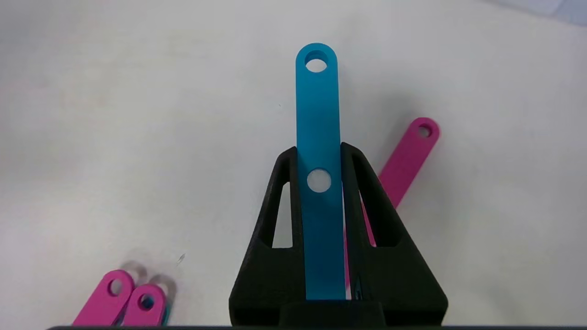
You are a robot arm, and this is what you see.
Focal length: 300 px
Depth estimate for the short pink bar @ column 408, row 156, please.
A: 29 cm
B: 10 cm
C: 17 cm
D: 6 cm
C
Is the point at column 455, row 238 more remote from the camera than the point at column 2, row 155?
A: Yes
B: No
B
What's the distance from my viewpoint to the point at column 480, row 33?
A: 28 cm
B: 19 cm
B
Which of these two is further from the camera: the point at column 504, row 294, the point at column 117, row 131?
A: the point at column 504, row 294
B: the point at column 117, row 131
B
